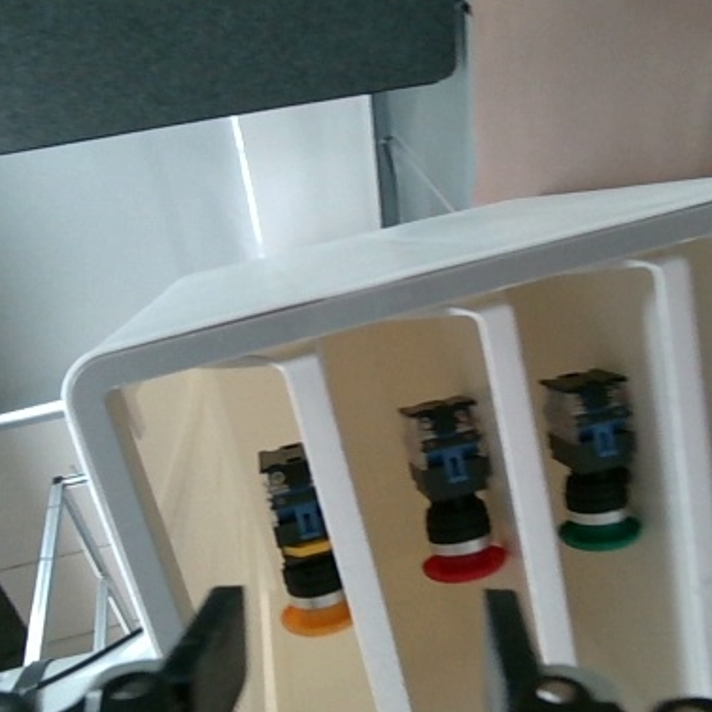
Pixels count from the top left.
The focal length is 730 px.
camera depth of the orange-capped button @ (310,565) - 0.30 m
camera depth of the red-capped @ (461,561) - 0.32 m
camera depth of the green-capped button @ (601,535) - 0.33 m
the red-capped @ (461,561) left-right relation to gripper - Right
the green-capped button @ (601,535) horizontal side vs hand - Right
the orange-capped button @ (310,565) side-to-side offset - Left 0.03 m
